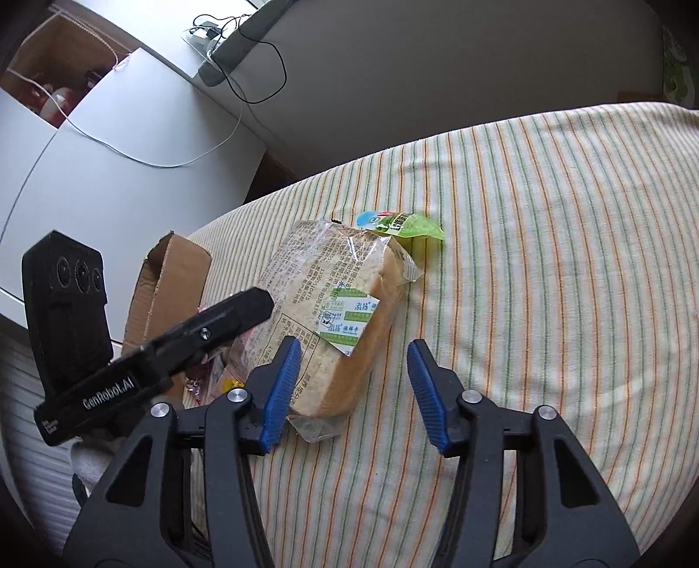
> Is the spot at x=206, y=272 more than 20 cm from where the picture was taken? Reply YES or NO.
YES
> Find the distance between the spot at x=510, y=462 and the camera. Report lengths in cm. Answer in a sentence.
I'd estimate 8.3 cm.
> What's the camera depth reading for the spot at x=260, y=431 in cm? Tell me briefly.
Around 6.6 cm.
> Roughly how far is the spot at x=510, y=462 from the spot at x=522, y=185 in the actual scene in cm? Tell me briefly.
Just about 14.6 cm.
> Say whether the spot at x=423, y=332 sits closer to the lens than the spot at x=403, y=172 does. Reply YES or NO.
YES
